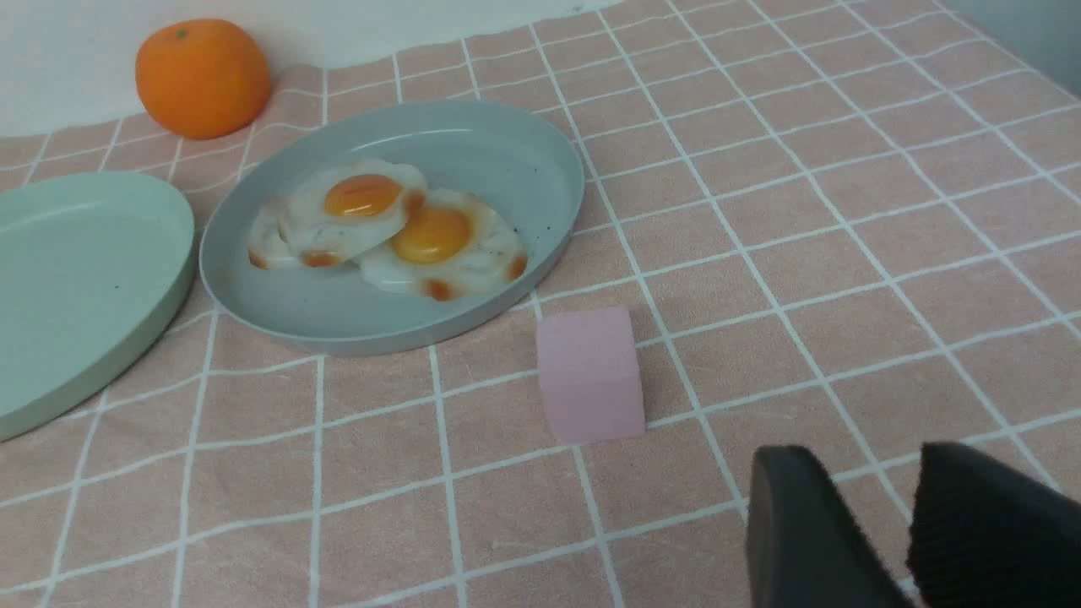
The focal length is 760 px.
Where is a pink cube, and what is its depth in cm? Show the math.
Location: (590, 372)
Edges: (581, 311), (597, 442)
Apparent span = √((597 - 581)² + (442 - 311)²) = 132 px
Real span ≈ 4.9 cm
Depth = focal length × real span / apparent span = 760 × 4.9 / 132 = 28.2 cm
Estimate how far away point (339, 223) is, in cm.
35.3
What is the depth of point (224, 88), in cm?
45.9
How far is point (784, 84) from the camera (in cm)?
43.4
